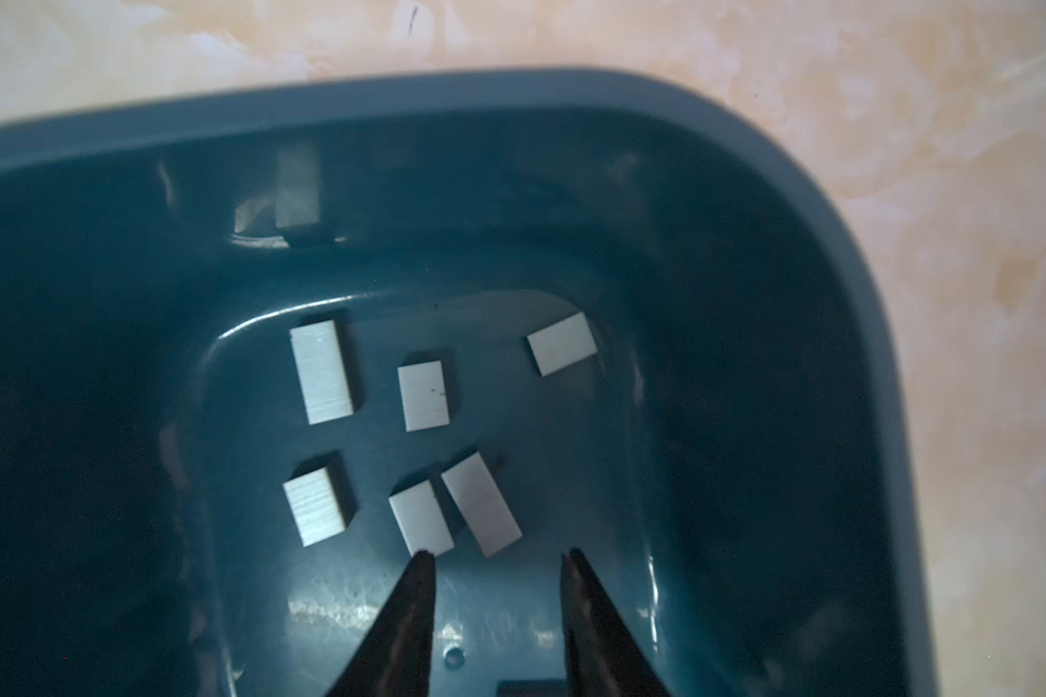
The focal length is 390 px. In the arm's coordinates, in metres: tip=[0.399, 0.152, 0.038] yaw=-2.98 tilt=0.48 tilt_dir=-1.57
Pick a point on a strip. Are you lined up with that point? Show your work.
Strip: at (420, 526)
Spot straight below the gripper: (486, 534)
Offset right in the image ≈ -0.019 m
Offset up in the image ≈ 0.003 m
Image right, in the arm's axes = (cos(yaw), sin(yaw)) = (cos(-2.98), sin(-2.98)) = (-0.987, -0.161)
Image up, in the arm's axes = (-sin(yaw), cos(yaw)) = (0.161, -0.987)
Move = offset right × image right + offset up × image up = -0.019 × (-0.987, -0.161) + 0.003 × (0.161, -0.987) = (0.019, 0.000) m
Goal = tip + move = (0.399, 0.152) + (0.019, 0.000) = (0.418, 0.152) m
Distance to move = √(0.019² + 0.000²) = 0.019 m
Lined up (within 0.02 m)? 0.019 < 0.02, so yes
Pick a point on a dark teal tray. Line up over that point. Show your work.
Dark teal tray: at (365, 102)
Spot straight below the gripper: (486, 534)
Offset right in the image ≈ -0.020 m
Offset up in the image ≈ 0.082 m
Image right, in the arm's axes = (cos(yaw), sin(yaw)) = (cos(-2.98), sin(-2.98)) = (-0.987, -0.161)
Image up, in the arm's axes = (-sin(yaw), cos(yaw)) = (0.161, -0.987)
Move = offset right × image right + offset up × image up = -0.020 × (-0.987, -0.161) + 0.082 × (0.161, -0.987) = (0.033, -0.078) m
Goal = tip + move = (0.399, 0.152) + (0.033, -0.078) = (0.432, 0.074) m
Distance to move = √(0.033² + (-0.078)²) = 0.085 m
Lined up before moving (within 0.02 m)? 0.085 ≥ 0.02, so no
